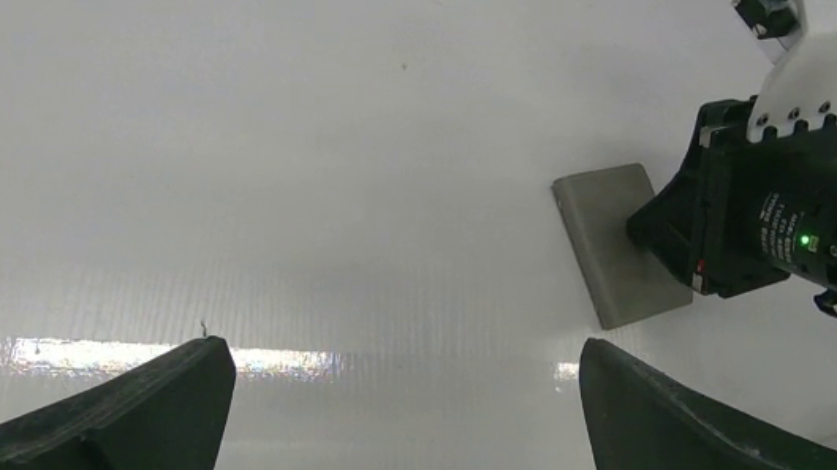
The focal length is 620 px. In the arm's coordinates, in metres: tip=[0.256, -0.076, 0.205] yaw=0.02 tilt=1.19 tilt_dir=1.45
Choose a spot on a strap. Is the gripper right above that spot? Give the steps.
Strap: pixel (829, 299)
Where the gripper would land: (293, 402)
Gap right in the image: about 0.217 m
Gap up in the image: about 0.042 m
Image right, in the arm's axes = (cos(yaw), sin(yaw)) = (cos(0.02), sin(0.02)) = (1.000, 0.020)
Image up, in the arm's axes = (-sin(yaw), cos(yaw)) = (-0.020, 1.000)
Move = gap right * image right + gap up * image up = 0.217 * (1.000, 0.020) + 0.042 * (-0.020, 1.000) = (0.216, 0.046) m
Goal = tip + move = (0.256, -0.076) + (0.216, 0.046) = (0.472, -0.030) m
Length of the move = sqrt(0.216^2 + 0.046^2) = 0.221 m
Lined up (within 0.02 m)? 0.221 >= 0.02, so no
